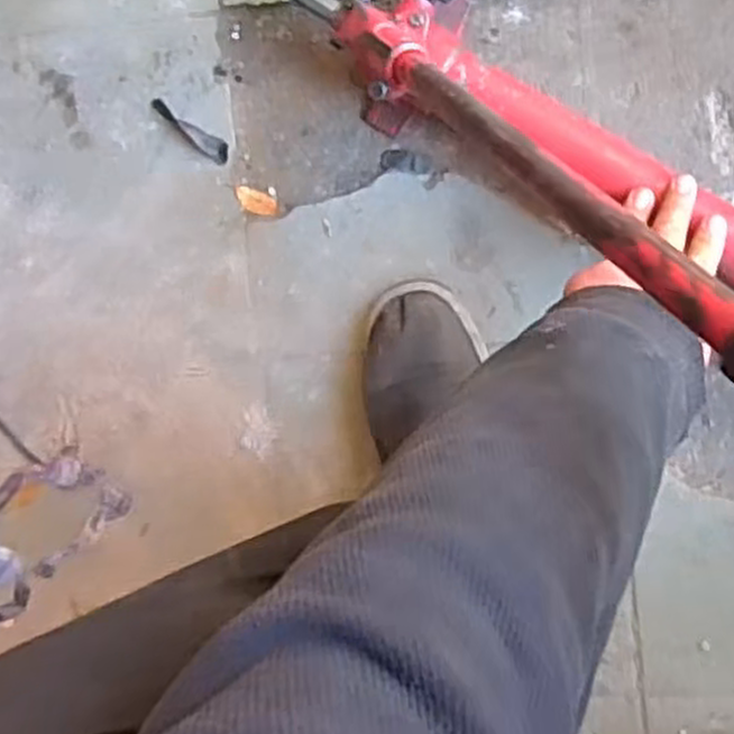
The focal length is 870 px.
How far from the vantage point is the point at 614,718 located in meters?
0.783

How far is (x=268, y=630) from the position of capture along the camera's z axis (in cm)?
26.3

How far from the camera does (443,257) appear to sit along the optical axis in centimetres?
72.6

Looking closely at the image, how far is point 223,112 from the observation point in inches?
29.53

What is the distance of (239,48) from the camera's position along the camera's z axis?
737 mm

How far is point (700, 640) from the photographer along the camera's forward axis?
0.742 meters

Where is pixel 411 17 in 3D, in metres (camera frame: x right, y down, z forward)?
(0.034, -0.269, 0.634)

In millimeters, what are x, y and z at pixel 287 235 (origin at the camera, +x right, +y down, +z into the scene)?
(-67, -117, 755)

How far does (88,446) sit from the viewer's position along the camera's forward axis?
33.19 inches

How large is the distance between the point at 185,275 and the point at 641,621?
0.492 m

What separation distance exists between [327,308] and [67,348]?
247 mm

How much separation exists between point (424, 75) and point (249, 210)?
0.978 feet

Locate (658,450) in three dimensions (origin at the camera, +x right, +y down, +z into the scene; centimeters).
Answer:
(13.4, 3.7, 39.6)

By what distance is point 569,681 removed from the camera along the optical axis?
0.962 feet

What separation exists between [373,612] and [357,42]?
0.408 metres

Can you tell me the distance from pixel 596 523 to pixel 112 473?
601 mm

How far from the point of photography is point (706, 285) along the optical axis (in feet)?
1.039
